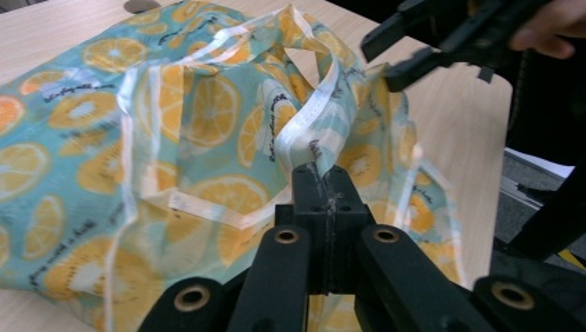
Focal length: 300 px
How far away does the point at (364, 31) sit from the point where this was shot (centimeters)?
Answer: approx. 51.8 centimeters
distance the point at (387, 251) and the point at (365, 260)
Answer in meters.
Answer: approx. 0.006 meters
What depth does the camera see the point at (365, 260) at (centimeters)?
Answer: approx. 6.9 centimeters
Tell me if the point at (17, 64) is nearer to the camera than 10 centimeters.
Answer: no
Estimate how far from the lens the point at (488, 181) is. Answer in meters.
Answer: approx. 0.334 meters
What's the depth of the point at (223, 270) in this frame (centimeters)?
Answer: approx. 19.3 centimeters
